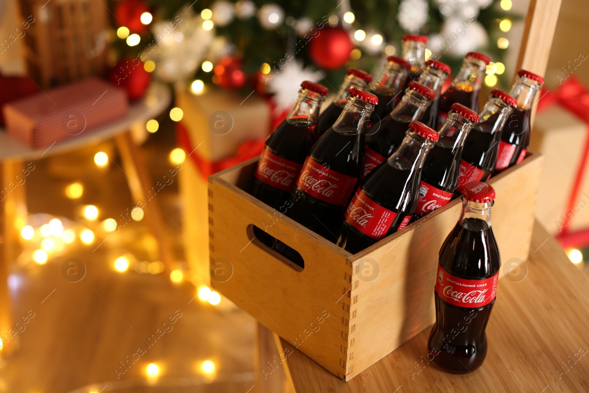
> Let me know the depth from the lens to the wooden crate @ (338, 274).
approx. 78.8 cm
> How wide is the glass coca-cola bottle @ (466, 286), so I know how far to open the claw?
approx. 6.0 cm
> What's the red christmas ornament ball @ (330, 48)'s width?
approx. 7.5 cm
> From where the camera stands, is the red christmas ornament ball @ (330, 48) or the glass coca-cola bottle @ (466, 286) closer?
the glass coca-cola bottle
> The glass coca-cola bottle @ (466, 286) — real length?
approx. 19.5 cm
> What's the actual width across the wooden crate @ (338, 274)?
approx. 24.6 cm
